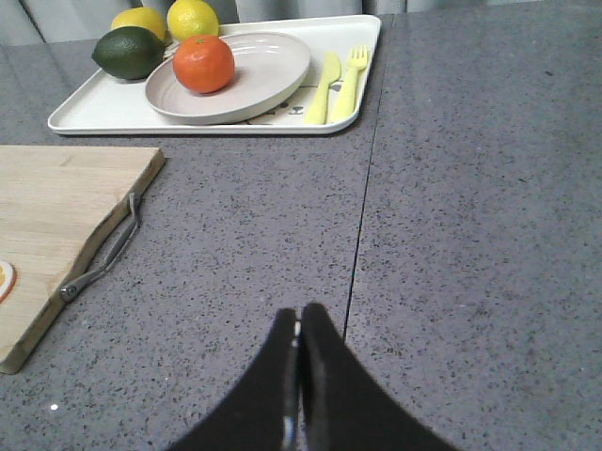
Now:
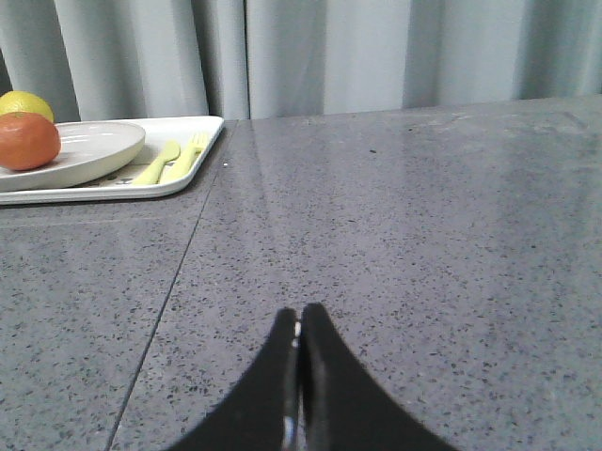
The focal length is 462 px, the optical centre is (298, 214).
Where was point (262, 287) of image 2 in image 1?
[437, 256]
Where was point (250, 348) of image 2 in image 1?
[431, 319]
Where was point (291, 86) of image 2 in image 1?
out of view
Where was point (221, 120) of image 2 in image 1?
[378, 23]
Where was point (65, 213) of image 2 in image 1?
[253, 147]
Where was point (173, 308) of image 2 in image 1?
[362, 268]
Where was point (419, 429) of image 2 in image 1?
on the gripper
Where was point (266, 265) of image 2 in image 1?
[438, 230]
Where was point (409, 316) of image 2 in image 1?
[576, 306]
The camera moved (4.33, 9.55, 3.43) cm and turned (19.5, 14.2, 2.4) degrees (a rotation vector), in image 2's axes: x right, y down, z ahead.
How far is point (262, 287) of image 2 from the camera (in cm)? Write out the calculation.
Same point in image 1: (437, 256)
Lens distortion: small
With the camera's turn undone = (437, 256) rotated by (-19.5, -14.2, -2.4) degrees = (330, 417)
Parallax in y = 417 - 287 = 130 px
Pixels from centre = 417 - 214 = 203 px
Depth = (focal length * move down - pixels from centre * move ahead) / parallax = (462 * 9.55 - 203 * 3.43) / 130 = (4412.1 - 696.29) / 130 = 3715.81 / 130 = 28.6 cm
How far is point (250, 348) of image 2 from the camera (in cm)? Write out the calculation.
Same point in image 1: (431, 319)
Lens distortion: small
With the camera's turn undone = (431, 319) rotated by (-19.5, -14.2, -2.4) degrees = (331, 493)
Parallax in y = 493 - 348 = 145 px
Pixels from centre = 493 - 214 = 279 px
Depth = (focal length * move down - pixels from centre * move ahead) / parallax = (462 * 9.55 - 279 * 3.43) / 145 = (4412.1 - 956.97) / 145 = 3455.13 / 145 = 23.8 cm
